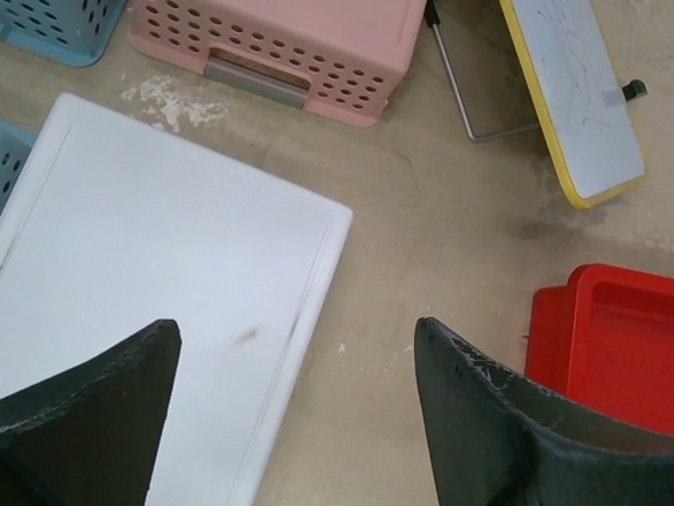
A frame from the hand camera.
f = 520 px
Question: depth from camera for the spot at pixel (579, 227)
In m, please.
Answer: About 0.469 metres

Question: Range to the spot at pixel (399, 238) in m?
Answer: About 0.427 metres

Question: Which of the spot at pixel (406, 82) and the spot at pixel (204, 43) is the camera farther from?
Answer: The spot at pixel (406, 82)

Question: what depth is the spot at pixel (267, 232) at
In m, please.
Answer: About 0.316 metres

